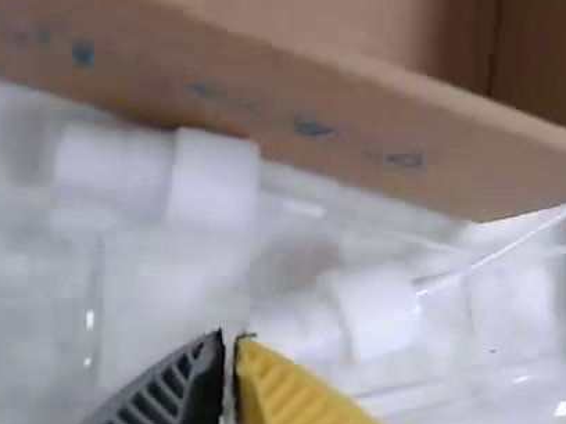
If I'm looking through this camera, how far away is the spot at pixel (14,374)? roughly 12.9 cm
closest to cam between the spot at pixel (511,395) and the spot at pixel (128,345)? the spot at pixel (128,345)
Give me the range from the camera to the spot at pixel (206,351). roughly 11.7 cm
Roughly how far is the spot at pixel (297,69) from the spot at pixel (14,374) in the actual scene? roughly 8.5 cm
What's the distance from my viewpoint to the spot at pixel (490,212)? roughly 16.6 cm
